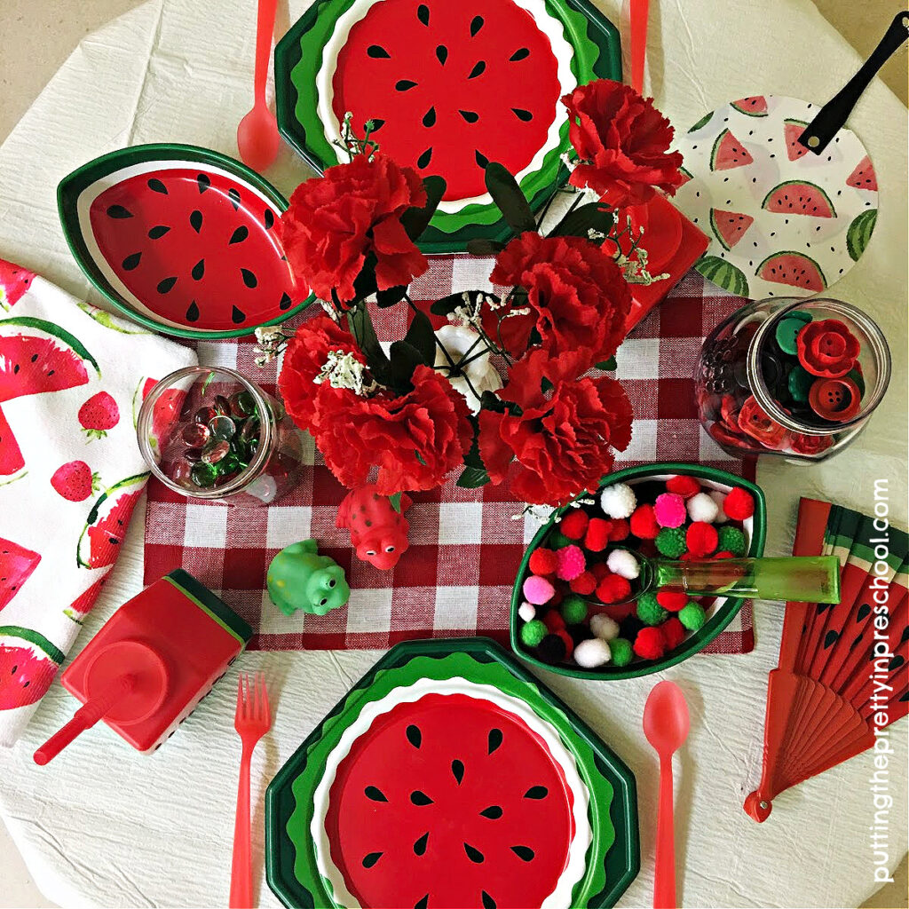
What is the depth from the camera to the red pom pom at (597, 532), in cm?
77.3
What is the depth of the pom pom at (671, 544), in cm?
77.4
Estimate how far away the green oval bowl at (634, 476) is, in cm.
76.6
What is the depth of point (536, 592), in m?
0.766
